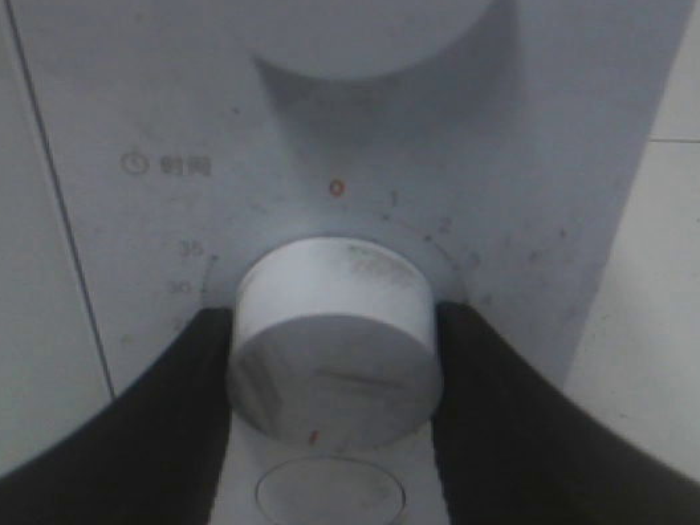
What is the distance that the fingertips are from the white timer knob at (338,340)?
0.019 metres
What distance is the round button at (330,492) from the robot's fingertips?
0.054 metres
